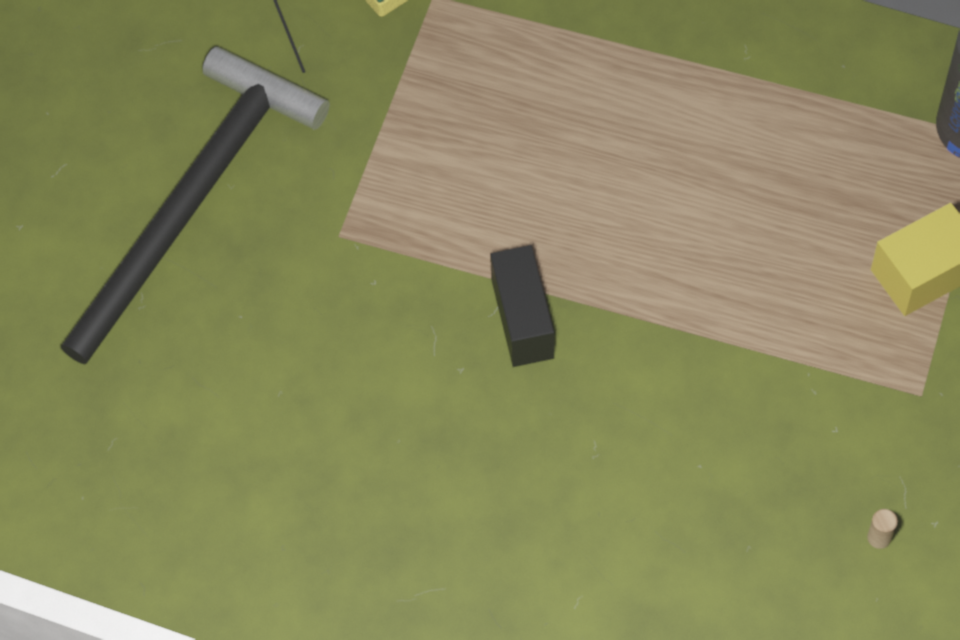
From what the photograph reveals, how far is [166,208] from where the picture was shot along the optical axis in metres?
2.01

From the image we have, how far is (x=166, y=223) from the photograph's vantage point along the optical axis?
199.9 centimetres

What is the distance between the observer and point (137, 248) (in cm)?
199.0

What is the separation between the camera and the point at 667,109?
2062mm

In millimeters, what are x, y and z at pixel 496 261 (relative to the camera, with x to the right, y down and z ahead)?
(13, -47, 1946)

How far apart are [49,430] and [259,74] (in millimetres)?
353

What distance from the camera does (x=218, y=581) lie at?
1885 mm

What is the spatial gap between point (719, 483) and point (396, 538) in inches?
10.07

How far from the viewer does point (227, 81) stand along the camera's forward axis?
2.07m

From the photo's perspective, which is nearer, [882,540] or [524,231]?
[882,540]

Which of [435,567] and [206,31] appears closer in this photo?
[435,567]

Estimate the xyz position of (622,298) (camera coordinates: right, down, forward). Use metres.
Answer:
(0.116, -0.017, 1.983)

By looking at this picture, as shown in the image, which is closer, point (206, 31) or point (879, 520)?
point (879, 520)

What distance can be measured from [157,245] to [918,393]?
0.62 m

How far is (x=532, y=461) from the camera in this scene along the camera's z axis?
6.307 feet

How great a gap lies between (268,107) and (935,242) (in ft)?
1.85

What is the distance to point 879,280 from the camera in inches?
77.99
